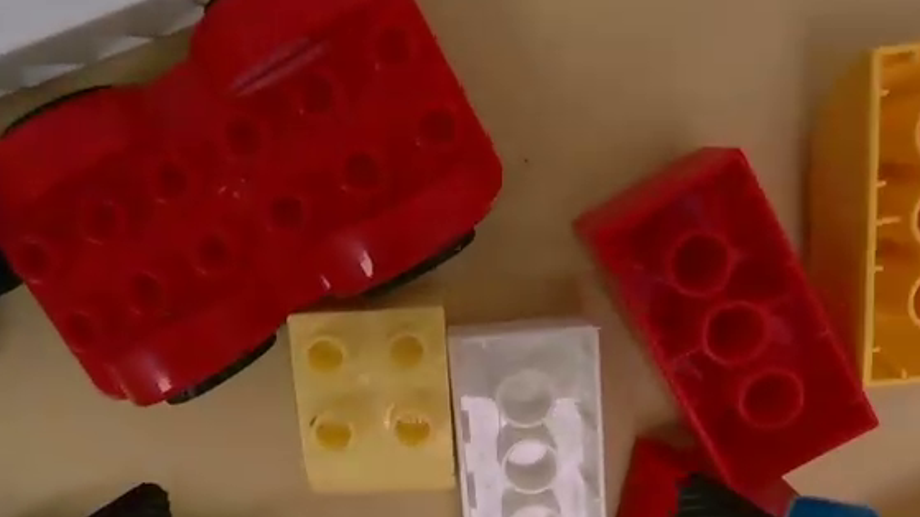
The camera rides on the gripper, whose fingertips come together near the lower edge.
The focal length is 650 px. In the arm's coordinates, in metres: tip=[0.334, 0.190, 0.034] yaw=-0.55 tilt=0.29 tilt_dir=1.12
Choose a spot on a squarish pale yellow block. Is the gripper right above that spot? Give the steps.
Squarish pale yellow block: pixel (374, 400)
Spot straight below the gripper: (430, 419)
Offset right in the picture ≈ -0.012 m
Offset up in the picture ≈ 0.003 m
Picture right, in the arm's axes = (cos(yaw), sin(yaw)) = (cos(-0.55), sin(-0.55)) = (0.853, -0.523)
Picture up, in the arm's axes = (-sin(yaw), cos(yaw)) = (0.523, 0.853)
Move = offset right × picture right + offset up × picture up = -0.012 × (0.853, -0.523) + 0.003 × (0.523, 0.853) = (-0.009, 0.009) m
Target = tip + move = (0.334, 0.190) + (-0.009, 0.009) = (0.325, 0.199) m
Distance to move = √((-0.009)² + 0.009²) = 0.013 m
Lined up (within 0.02 m)? 0.013 < 0.02, so yes
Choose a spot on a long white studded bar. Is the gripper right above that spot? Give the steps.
Long white studded bar: pixel (532, 491)
Spot straight below the gripper: (430, 419)
Offset right in the picture ≈ 0.021 m
Offset up in the picture ≈ -0.020 m
Picture right, in the arm's axes = (cos(yaw), sin(yaw)) = (cos(-0.55), sin(-0.55)) = (0.853, -0.523)
Picture up, in the arm's axes = (-sin(yaw), cos(yaw)) = (0.523, 0.853)
Move = offset right × picture right + offset up × picture up = 0.021 × (0.853, -0.523) + (-0.020) × (0.523, 0.853) = (0.007, -0.028) m
Target = tip + move = (0.334, 0.190) + (0.007, -0.028) = (0.341, 0.162) m
Distance to move = √(0.007² + (-0.028)²) = 0.029 m
Lined up (within 0.02 m)? 0.029 ≥ 0.02, so no
